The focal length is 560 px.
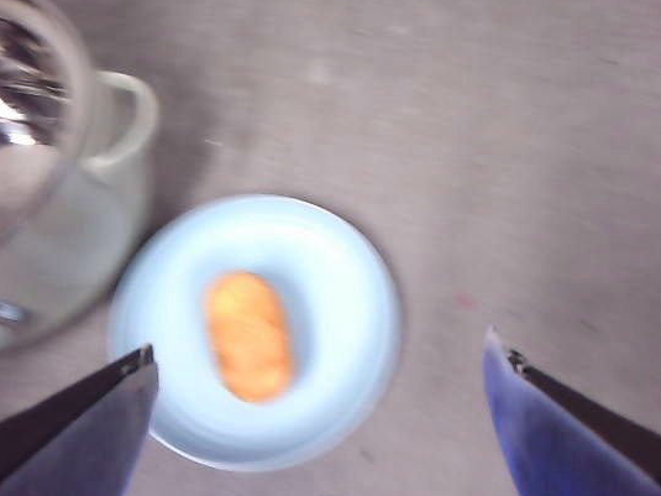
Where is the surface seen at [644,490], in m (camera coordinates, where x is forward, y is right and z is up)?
(0.061, 0.034, -0.026)

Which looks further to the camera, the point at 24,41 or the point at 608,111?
the point at 608,111

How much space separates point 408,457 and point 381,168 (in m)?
0.23

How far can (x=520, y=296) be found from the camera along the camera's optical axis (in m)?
0.42

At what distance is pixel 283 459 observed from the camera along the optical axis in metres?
0.37

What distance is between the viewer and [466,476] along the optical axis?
4.04 inches

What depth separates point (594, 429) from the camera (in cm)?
7.4

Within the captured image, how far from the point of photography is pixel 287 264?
429 mm

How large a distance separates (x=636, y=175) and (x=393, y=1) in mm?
267

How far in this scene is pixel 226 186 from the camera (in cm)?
46.4

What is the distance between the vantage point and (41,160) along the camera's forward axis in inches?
17.87

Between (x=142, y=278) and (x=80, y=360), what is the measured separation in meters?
0.07

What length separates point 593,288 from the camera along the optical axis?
422 millimetres

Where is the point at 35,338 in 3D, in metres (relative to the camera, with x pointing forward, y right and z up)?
(0.379, -0.201, -0.062)

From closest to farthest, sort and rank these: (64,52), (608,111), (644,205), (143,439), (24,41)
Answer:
(143,439)
(64,52)
(24,41)
(644,205)
(608,111)

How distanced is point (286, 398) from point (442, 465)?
0.12 metres

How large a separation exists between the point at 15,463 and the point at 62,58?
352mm

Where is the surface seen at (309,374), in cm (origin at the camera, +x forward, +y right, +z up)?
(39.7, -1.5, -9.0)

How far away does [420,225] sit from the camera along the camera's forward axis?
1.463 feet

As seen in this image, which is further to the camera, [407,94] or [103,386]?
[407,94]

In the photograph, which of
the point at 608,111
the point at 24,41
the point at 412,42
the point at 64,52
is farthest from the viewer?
the point at 412,42

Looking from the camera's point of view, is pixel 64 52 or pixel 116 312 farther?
pixel 116 312

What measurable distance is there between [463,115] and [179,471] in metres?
0.44
